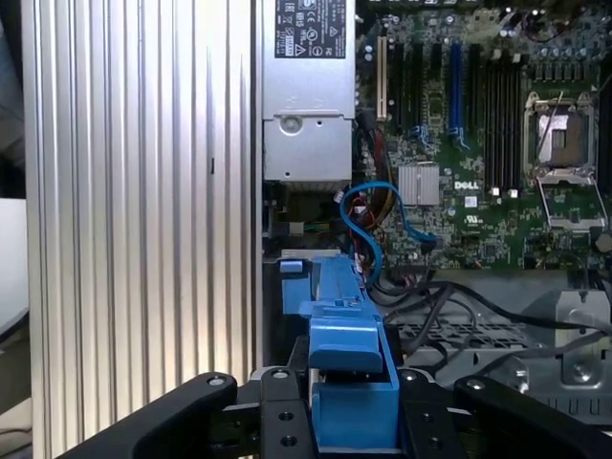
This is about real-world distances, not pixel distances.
Q1. How far is pixel (x=92, y=277) to pixel (x=236, y=32)?
A1. About 32.0 cm, straight-line.

Q2. Please report the distance between the lens and pixel (x=104, y=323).
A2. It's 42.2 cm away.

Q3. Quick one: pixel (x=196, y=90) or pixel (x=589, y=338), which is farther out from the camera?
A3. Farther: pixel (x=196, y=90)

